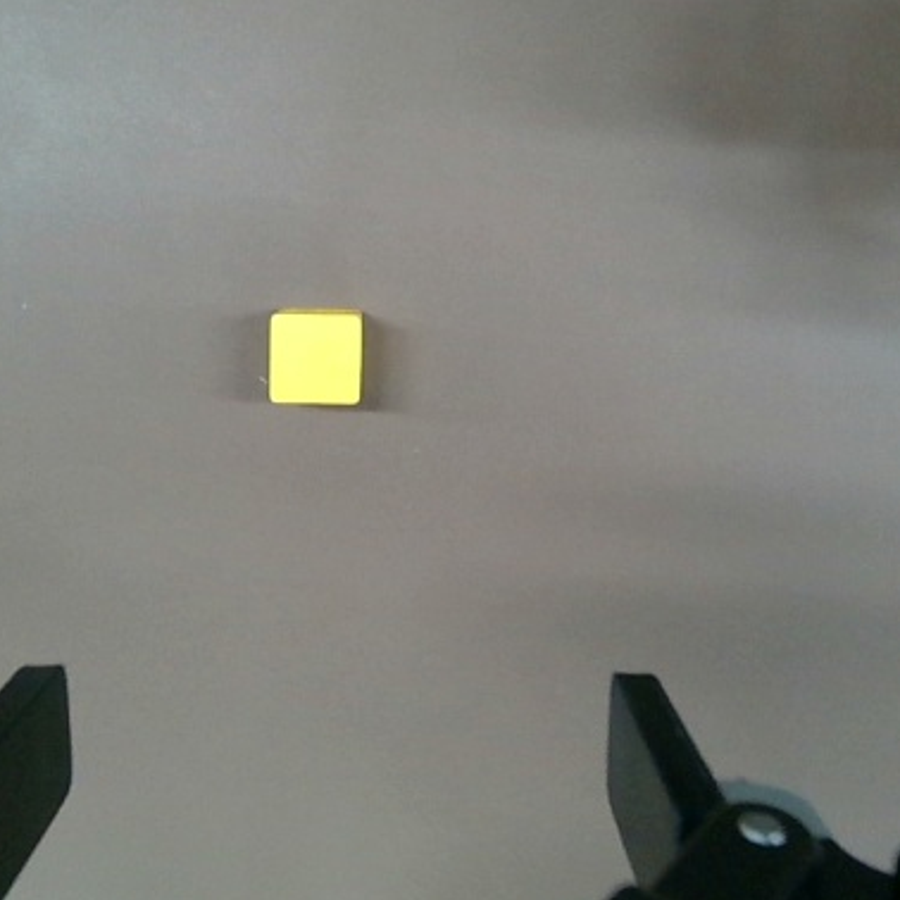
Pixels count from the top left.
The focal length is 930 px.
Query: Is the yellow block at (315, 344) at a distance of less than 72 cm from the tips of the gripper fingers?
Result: yes
